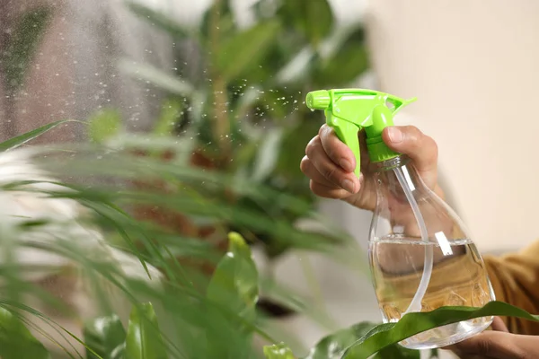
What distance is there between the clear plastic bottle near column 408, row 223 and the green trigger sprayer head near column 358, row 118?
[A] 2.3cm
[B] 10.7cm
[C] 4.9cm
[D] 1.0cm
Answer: [B]
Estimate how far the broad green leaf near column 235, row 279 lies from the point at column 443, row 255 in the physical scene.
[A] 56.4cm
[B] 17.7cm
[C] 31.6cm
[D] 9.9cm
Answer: [B]
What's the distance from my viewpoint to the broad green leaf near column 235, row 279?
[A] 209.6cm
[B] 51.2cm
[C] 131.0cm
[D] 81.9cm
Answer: [D]
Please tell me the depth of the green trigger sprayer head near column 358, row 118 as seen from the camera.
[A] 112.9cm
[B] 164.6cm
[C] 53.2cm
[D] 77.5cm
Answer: [D]
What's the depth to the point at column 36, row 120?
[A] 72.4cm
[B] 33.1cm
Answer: [A]
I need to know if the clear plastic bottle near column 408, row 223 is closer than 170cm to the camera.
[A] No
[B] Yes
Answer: [B]
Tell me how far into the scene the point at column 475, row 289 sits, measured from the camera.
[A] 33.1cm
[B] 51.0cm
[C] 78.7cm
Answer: [C]
